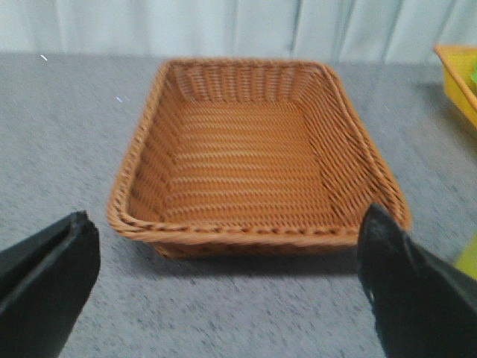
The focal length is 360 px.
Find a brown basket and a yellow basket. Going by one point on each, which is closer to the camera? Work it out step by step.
Brown basket: at (252, 156), depth ≈ 43.7 cm
Yellow basket: at (459, 59), depth ≈ 58.0 cm
Depths: 43.7 < 58.0
Closer: brown basket
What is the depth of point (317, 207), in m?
0.37
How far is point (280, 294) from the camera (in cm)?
30.3
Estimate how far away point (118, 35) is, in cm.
66.4
